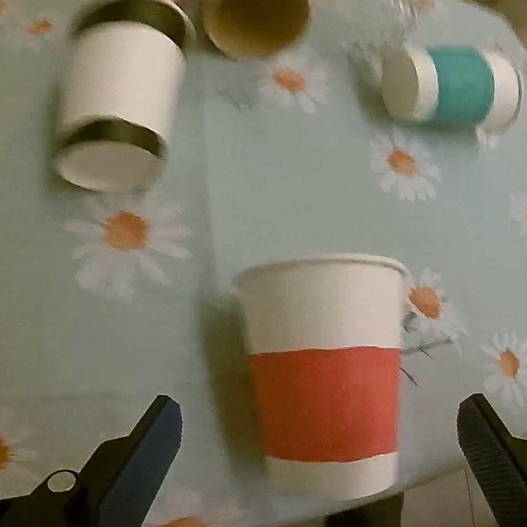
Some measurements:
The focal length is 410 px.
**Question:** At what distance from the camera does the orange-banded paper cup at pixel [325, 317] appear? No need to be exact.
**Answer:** The orange-banded paper cup at pixel [325, 317] is at a depth of 0.14 meters.

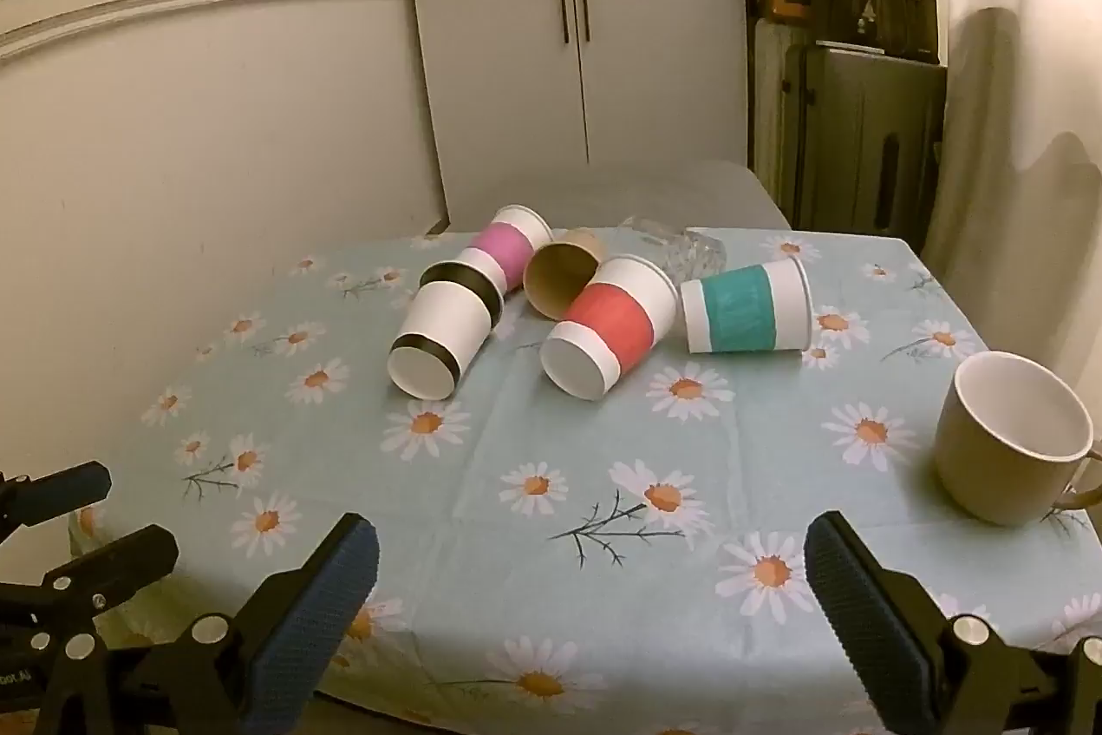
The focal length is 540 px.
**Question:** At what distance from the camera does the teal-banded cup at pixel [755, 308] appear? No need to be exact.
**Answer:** The teal-banded cup at pixel [755, 308] is at a depth of 0.36 meters.

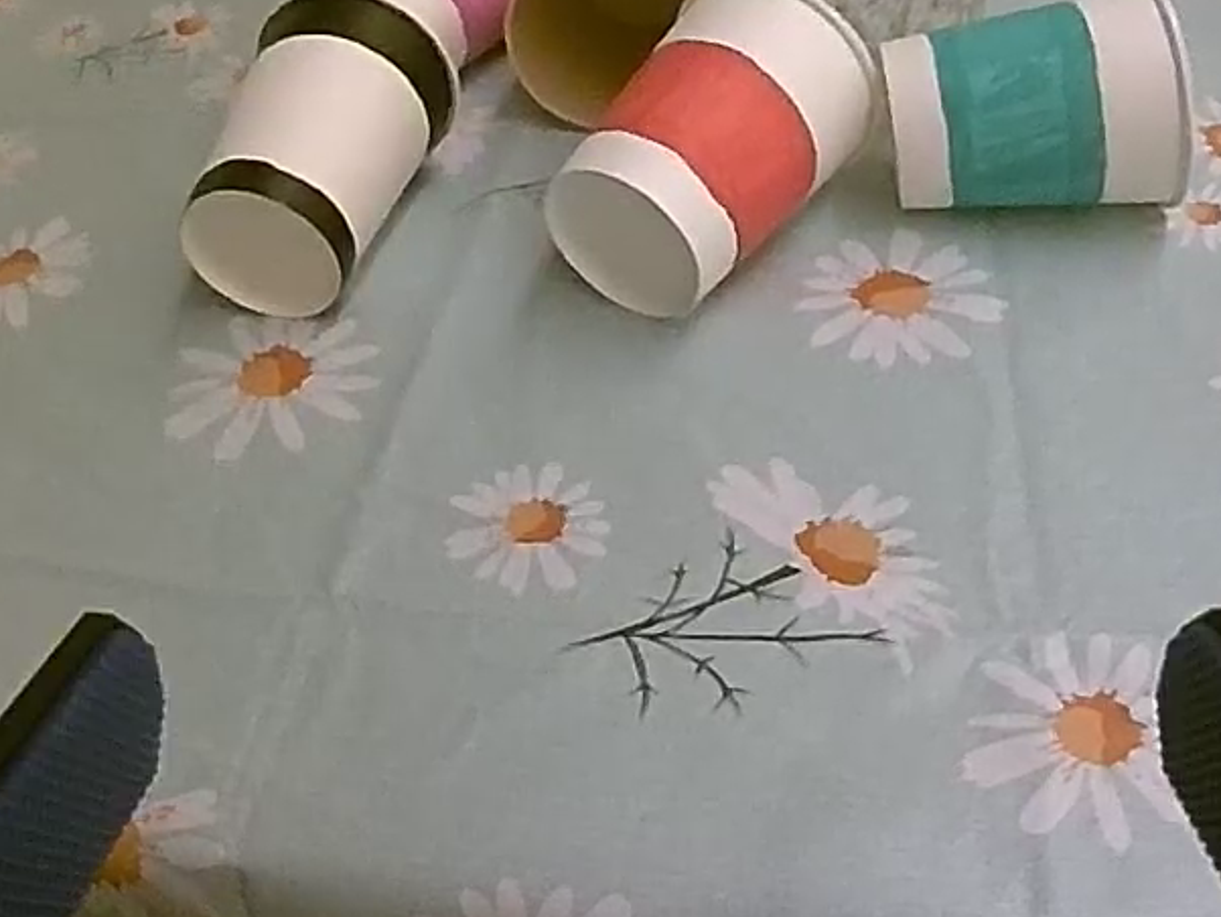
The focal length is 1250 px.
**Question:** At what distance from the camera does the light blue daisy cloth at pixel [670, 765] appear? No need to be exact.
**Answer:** The light blue daisy cloth at pixel [670, 765] is at a depth of 0.25 meters.

